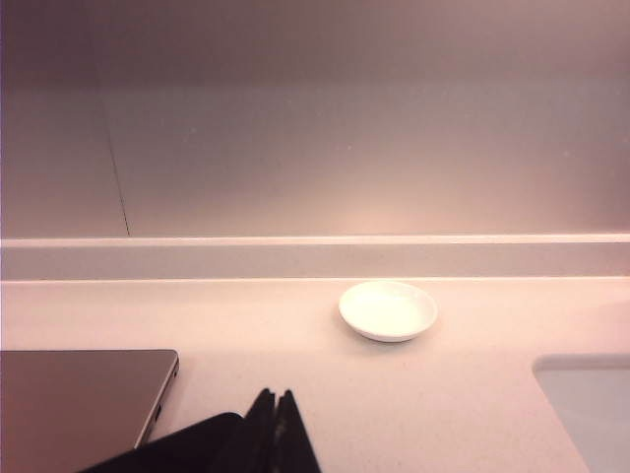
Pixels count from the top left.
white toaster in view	False
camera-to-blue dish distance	Can't see any blue dish
